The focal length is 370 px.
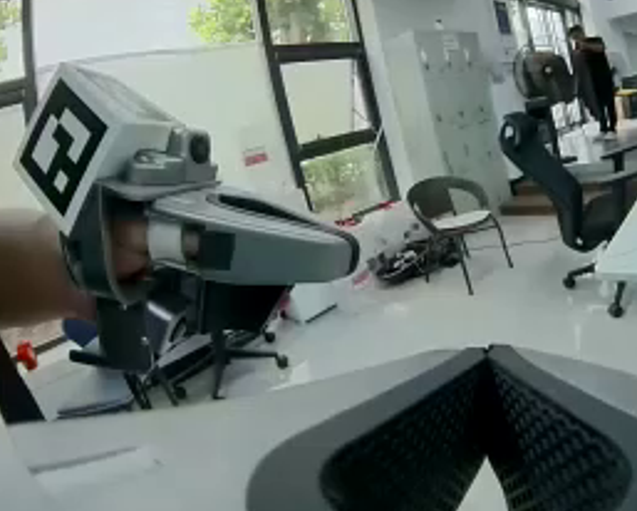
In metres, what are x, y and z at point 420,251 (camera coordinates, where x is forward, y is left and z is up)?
(2.824, -0.747, 0.015)

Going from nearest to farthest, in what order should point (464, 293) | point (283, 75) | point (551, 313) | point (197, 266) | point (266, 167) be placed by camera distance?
1. point (197, 266)
2. point (551, 313)
3. point (464, 293)
4. point (266, 167)
5. point (283, 75)

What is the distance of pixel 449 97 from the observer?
2884 mm

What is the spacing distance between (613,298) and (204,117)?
9.590 feet

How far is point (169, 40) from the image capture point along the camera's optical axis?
8.624ft

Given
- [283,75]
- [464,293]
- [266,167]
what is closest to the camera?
[464,293]

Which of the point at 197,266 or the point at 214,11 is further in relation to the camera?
the point at 214,11

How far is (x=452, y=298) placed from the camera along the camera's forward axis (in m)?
2.224

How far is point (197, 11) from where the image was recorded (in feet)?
8.737

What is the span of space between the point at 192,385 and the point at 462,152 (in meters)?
2.623

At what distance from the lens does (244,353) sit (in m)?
2.309

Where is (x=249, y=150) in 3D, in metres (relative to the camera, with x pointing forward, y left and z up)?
(2.502, 0.466, 0.651)

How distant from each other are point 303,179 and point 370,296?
3.624ft

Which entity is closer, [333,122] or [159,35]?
[159,35]

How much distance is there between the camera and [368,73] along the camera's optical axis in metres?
3.299

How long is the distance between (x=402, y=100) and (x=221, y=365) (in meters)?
2.403

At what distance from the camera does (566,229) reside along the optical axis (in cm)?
149.5

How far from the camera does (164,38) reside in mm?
2614

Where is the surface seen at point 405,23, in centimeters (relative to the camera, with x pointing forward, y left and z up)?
(308.4, -66.2, 216.3)

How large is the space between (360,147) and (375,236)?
0.976 m

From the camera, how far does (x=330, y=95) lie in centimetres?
326.2

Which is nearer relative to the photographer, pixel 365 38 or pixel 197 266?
pixel 197 266

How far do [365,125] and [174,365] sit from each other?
8.158 feet
